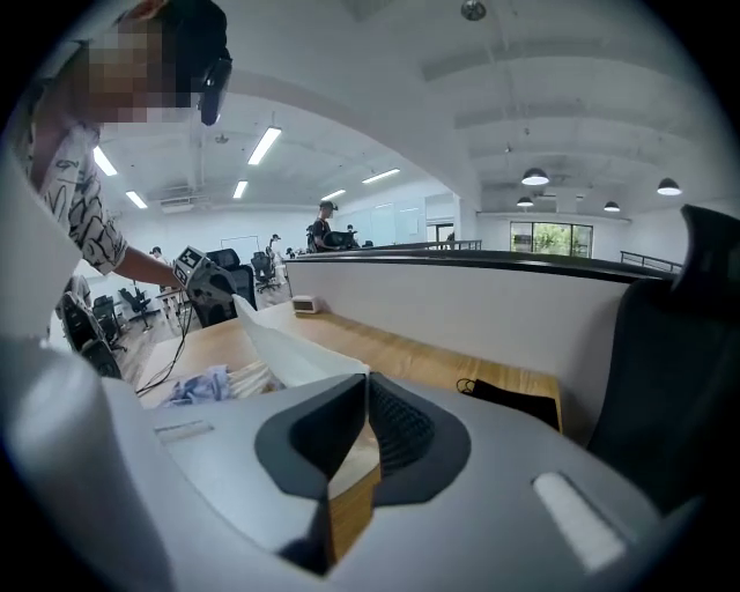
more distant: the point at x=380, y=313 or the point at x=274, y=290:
the point at x=274, y=290
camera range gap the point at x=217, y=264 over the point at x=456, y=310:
653 mm
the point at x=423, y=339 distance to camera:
506 mm
